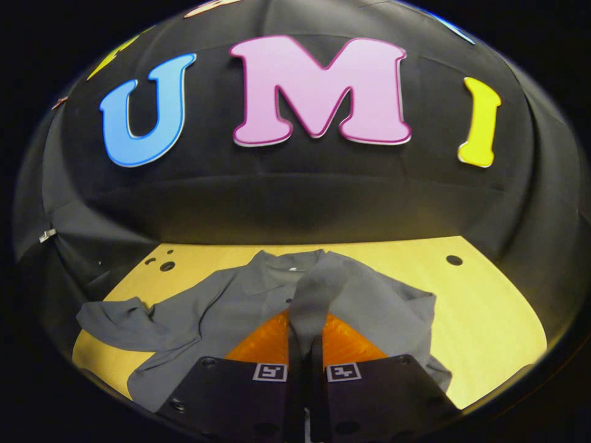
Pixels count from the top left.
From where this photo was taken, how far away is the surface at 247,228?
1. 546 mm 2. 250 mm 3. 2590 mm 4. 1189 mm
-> 1
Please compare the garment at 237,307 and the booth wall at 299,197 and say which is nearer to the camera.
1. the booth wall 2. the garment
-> 2
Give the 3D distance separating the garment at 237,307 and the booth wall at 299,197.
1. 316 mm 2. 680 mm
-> 1
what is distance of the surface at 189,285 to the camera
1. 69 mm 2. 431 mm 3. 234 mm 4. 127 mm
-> 2
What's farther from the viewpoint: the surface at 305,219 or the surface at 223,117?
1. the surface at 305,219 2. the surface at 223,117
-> 1
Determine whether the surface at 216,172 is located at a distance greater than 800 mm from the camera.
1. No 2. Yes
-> 1
